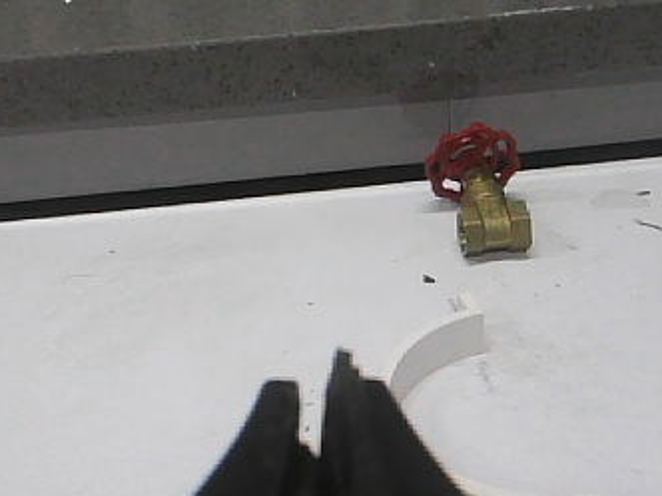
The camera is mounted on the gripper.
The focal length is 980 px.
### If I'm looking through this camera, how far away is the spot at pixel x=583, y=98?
About 572 mm.

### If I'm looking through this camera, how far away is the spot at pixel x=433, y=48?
About 546 mm.

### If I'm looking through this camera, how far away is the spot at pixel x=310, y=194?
About 577 mm.

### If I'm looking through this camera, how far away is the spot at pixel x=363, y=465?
About 98 mm.

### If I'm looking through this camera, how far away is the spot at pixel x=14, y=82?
About 536 mm.

